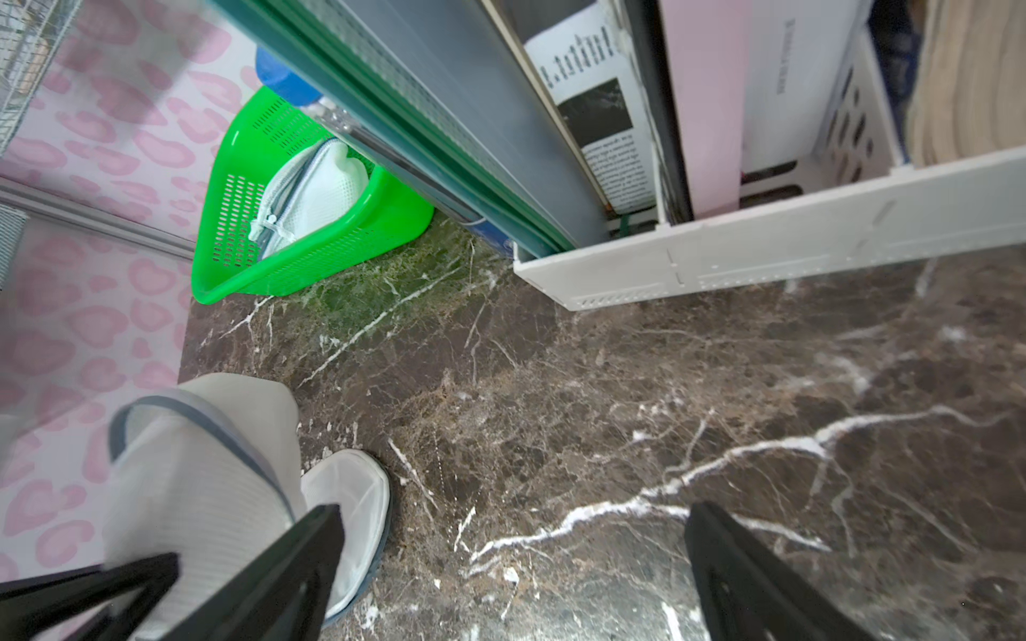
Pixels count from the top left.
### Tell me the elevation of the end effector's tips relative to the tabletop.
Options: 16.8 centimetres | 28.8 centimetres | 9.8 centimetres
16.8 centimetres

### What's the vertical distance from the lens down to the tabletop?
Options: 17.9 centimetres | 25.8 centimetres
25.8 centimetres

